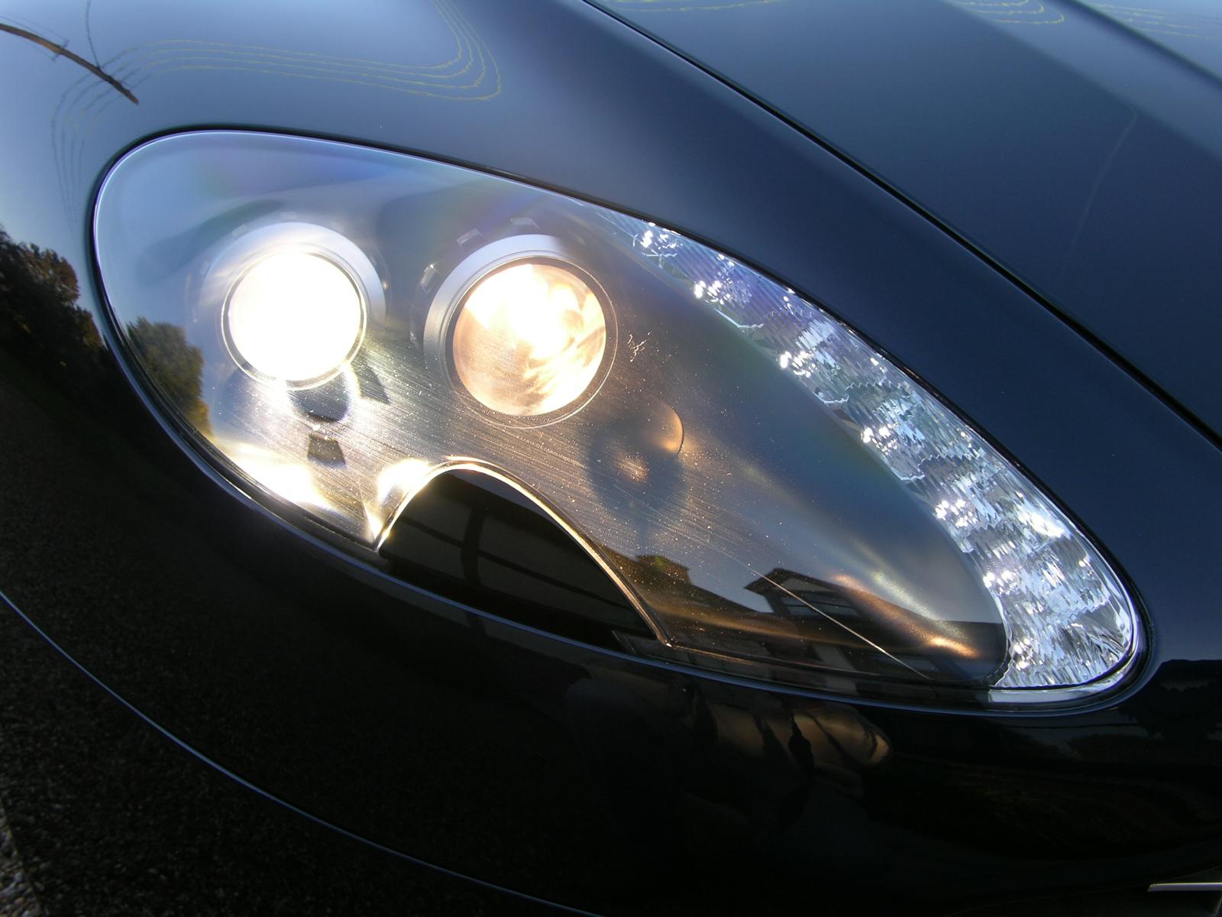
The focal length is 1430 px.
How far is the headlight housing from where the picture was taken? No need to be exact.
approx. 64 cm
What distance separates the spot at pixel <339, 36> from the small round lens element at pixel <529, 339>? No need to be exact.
approx. 20 cm
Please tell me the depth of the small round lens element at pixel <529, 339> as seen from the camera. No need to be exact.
approx. 65 cm
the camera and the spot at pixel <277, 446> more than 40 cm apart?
yes
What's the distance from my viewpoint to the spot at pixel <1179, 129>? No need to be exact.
approx. 75 cm
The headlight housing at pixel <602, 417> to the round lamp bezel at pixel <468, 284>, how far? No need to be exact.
approx. 9 cm
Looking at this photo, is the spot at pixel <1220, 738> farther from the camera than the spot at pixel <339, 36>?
no
